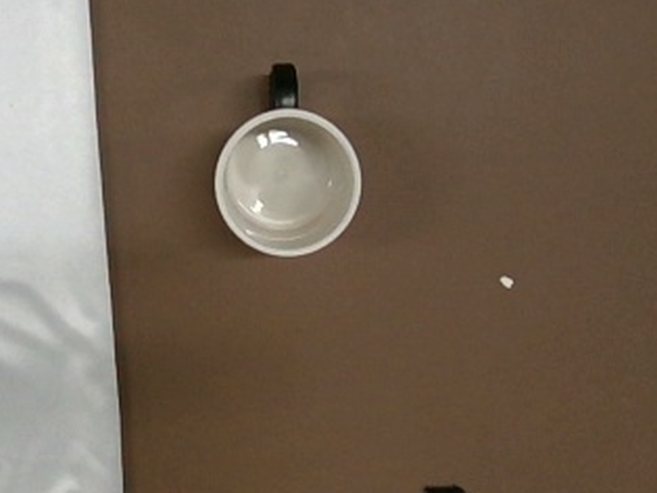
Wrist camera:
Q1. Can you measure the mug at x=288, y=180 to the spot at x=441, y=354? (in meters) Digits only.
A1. 0.177

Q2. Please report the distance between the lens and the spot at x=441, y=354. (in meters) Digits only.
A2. 0.632

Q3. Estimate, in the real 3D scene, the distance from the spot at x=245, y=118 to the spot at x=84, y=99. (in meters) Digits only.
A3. 0.120

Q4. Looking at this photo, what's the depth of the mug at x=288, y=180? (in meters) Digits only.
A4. 0.597

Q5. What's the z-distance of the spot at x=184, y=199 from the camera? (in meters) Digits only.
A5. 0.596

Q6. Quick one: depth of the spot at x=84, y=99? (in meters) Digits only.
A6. 0.577

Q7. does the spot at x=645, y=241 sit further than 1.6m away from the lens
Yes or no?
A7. no

